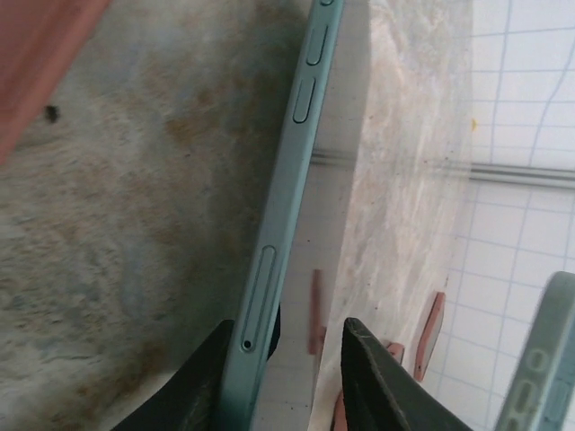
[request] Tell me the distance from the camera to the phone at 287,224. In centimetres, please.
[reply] 7.3 centimetres
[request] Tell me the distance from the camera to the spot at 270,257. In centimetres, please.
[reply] 7.2 centimetres
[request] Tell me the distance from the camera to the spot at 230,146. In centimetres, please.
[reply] 9.7 centimetres
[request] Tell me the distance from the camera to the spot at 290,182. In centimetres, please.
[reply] 7.5 centimetres
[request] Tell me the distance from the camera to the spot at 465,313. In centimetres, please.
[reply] 72.7 centimetres
